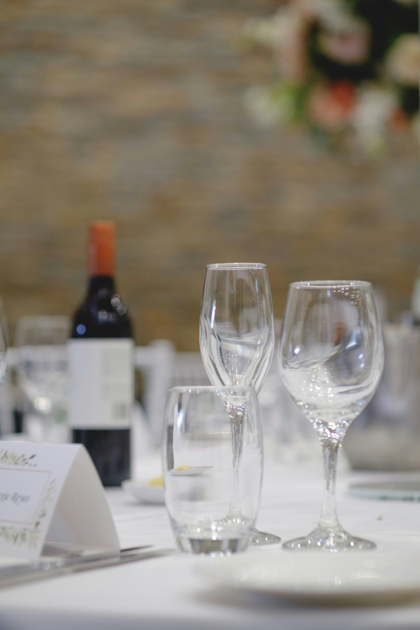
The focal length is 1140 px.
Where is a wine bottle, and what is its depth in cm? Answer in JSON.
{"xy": [102, 365], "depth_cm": 123.4}
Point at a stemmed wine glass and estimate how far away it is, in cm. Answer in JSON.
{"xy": [237, 344], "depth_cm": 95.1}
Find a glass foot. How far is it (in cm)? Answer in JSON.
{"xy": [329, 541], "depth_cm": 88.3}
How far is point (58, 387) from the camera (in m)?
1.44
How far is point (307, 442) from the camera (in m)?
1.59
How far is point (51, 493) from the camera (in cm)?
86.5
